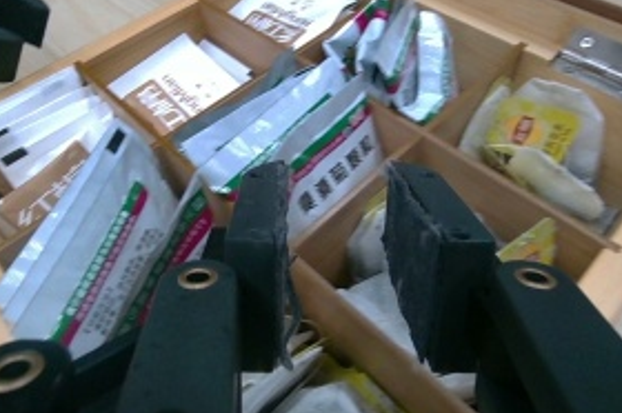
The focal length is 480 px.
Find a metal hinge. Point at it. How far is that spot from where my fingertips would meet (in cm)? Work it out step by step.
Where the fingertips would meet: pixel (332, 196), depth ≈ 11.2 cm
Metal hinge: pixel (598, 61), depth ≈ 19.6 cm
Ahead = object depth - fingertip depth = 19.6 - 11.2 = 8.4 cm
Right of the fingertips ≈ 11.6 cm
Down from the fingertips ≈ -5.1 cm
Straight-line distance = sqrt(ahead^2 + right^2 + down^2) = sqrt(8.4^2 + 11.6^2 + (-5.1)^2) = 15.2 cm
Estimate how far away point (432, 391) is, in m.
0.128
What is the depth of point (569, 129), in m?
0.197
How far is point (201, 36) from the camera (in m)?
0.257
